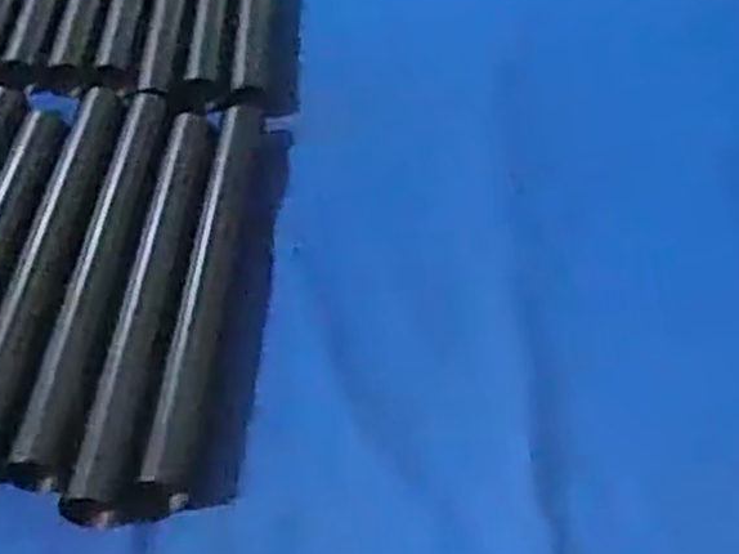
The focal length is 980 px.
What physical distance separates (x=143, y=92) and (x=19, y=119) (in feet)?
0.217

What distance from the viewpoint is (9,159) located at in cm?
49.6

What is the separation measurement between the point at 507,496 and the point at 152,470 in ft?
0.465

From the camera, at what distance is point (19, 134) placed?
50.8cm

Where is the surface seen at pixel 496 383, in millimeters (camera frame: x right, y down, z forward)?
(56, 47, 437)

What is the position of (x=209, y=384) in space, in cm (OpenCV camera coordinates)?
(-6.8, 4.5, 41.7)

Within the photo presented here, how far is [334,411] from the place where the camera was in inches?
16.53

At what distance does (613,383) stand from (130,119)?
0.923 ft

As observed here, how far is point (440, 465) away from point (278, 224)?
0.151 meters

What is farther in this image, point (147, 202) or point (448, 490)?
point (147, 202)

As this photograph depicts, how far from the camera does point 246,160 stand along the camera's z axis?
0.508 m

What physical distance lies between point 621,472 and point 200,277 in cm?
20.5

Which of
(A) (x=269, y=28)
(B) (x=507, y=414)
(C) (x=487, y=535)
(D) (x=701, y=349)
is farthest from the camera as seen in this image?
(A) (x=269, y=28)

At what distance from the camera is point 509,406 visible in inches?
16.90

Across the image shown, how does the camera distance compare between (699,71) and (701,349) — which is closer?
(701,349)

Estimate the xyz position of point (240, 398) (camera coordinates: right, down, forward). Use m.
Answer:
(-0.055, 0.051, 0.417)

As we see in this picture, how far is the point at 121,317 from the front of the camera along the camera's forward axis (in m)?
0.430

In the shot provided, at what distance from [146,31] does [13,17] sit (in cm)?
8.2

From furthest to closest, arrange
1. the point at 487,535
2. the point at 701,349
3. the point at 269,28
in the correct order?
the point at 269,28 > the point at 701,349 > the point at 487,535

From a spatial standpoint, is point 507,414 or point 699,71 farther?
point 699,71

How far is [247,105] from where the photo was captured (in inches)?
21.00

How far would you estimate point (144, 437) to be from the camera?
0.392 meters

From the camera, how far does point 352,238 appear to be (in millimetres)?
490
